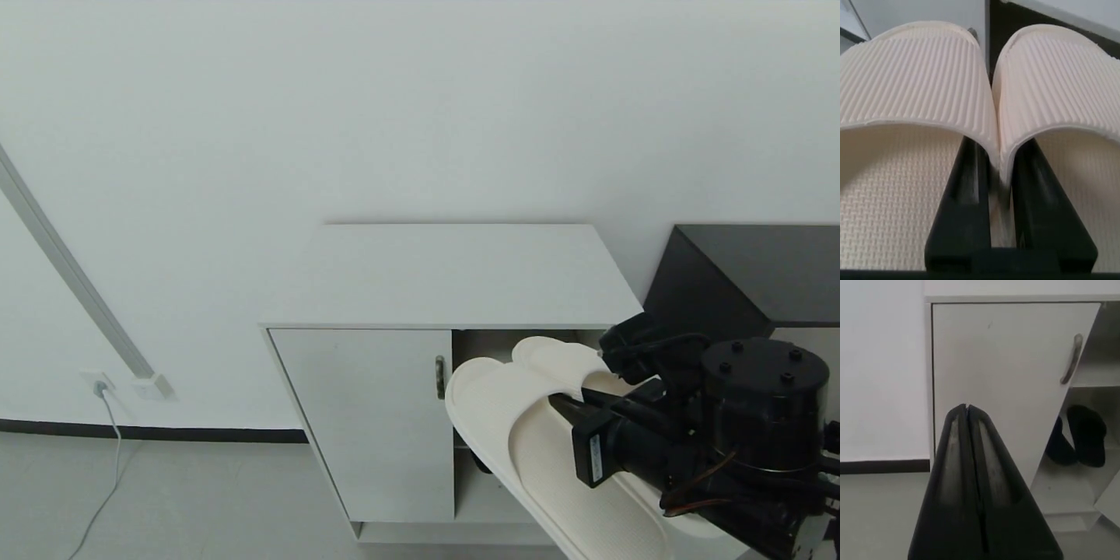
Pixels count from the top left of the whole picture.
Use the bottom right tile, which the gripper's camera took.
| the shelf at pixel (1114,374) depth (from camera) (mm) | 642 |
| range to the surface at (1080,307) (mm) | 425 |
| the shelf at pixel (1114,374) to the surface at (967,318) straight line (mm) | 384 |
